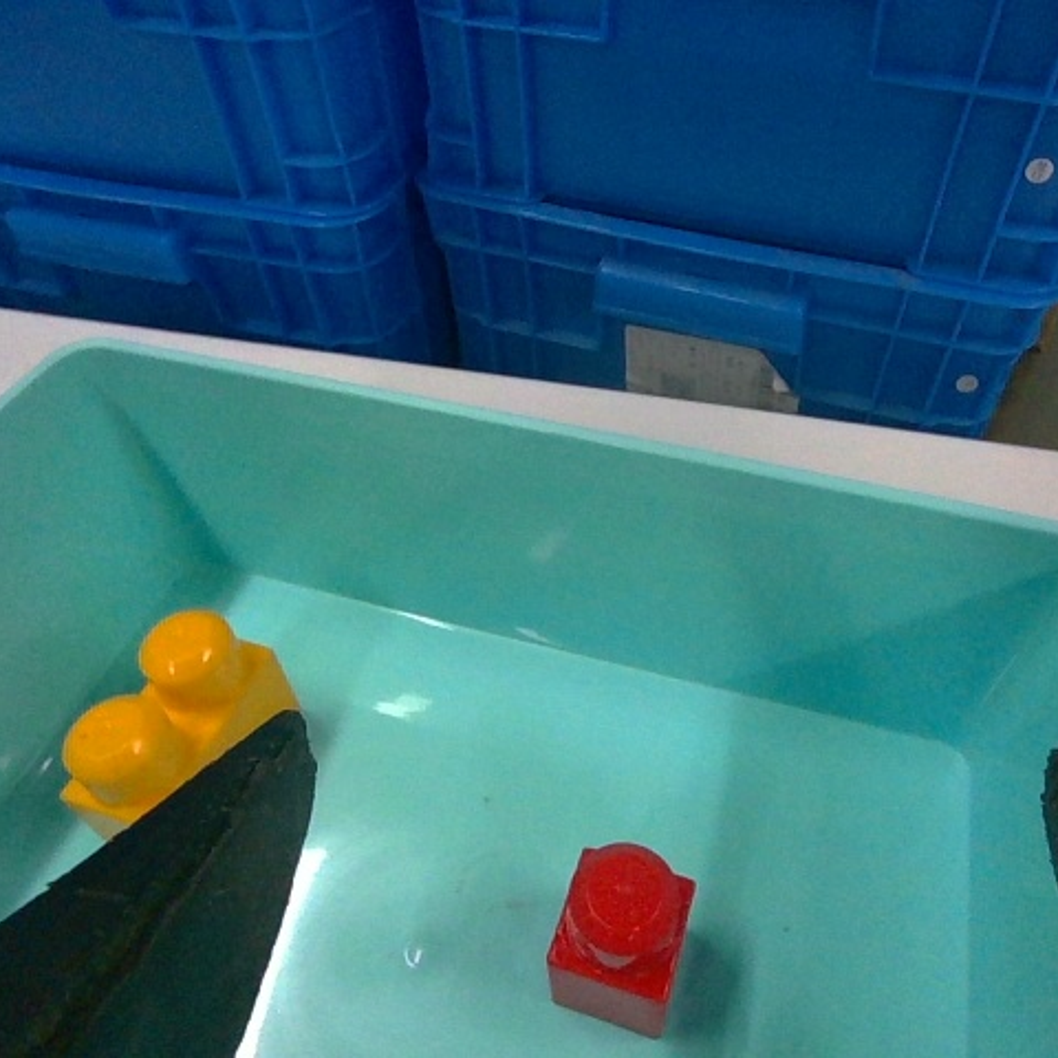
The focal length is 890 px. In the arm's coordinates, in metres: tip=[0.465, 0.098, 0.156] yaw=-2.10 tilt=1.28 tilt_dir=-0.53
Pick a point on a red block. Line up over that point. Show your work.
Red block: at (624, 942)
Where the gripper would land: below the image
Offset right in the image ≈ -0.005 m
Offset up in the image ≈ 0.019 m
Image right, in the arm's axes = (cos(yaw), sin(yaw)) = (cos(-2.10), sin(-2.10)) = (-0.505, -0.863)
Image up, in the arm's axes = (-sin(yaw), cos(yaw)) = (0.863, -0.505)
Move = offset right · image right + offset up · image up = -0.005 · (-0.505, -0.863) + 0.019 · (0.863, -0.505) = (0.019, -0.005) m
Target = tip + move = (0.465, 0.098) + (0.019, -0.005) = (0.484, 0.093) m
Length of the move = √(0.019² + (-0.005)²) = 0.01965 m
Lined up before moving (within 0.02 m)? 0.01965 < 0.02, so yes
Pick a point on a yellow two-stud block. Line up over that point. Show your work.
Yellow two-stud block: at (166, 715)
Where the gripper would land: below the image
Offset right in the image ≈ -0.134 m
Offset up in the image ≈ 0.080 m
Image right, in the arm's axes = (cos(yaw), sin(yaw)) = (cos(-2.10), sin(-2.10)) = (-0.505, -0.863)
Image up, in the arm's axes = (-sin(yaw), cos(yaw)) = (0.863, -0.505)
Move = offset right · image right + offset up · image up = -0.134 · (-0.505, -0.863) + 0.080 · (0.863, -0.505) = (0.137, 0.075) m
Target = tip + move = (0.465, 0.098) + (0.137, 0.075) = (0.602, 0.173) m
Length of the move = √(0.137² + 0.075²) = 0.156 m
Lined up before moving (within 0.02 m)? 0.156 ≥ 0.02, so no
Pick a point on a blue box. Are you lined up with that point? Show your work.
Blue box: at (516, 287)
Where the gripper would land: below the image
Offset right in the image ≈ -0.061 m
Offset up in the image ≈ 0.372 m
Image right, in the arm's axes = (cos(yaw), sin(yaw)) = (cos(-2.10), sin(-2.10)) = (-0.505, -0.863)
Image up, in the arm's axes = (-sin(yaw), cos(yaw)) = (0.863, -0.505)
Move = offset right · image right + offset up · image up = -0.061 · (-0.505, -0.863) + 0.372 · (0.863, -0.505) = (0.352, -0.135) m
Target = tip + move = (0.465, 0.098) + (0.352, -0.135) = (0.817, -0.037) m
Length of the move = √(0.352² + (-0.135)²) = 0.377 m
Lined up (within 0.02 m)? 0.377 ≥ 0.02, so no
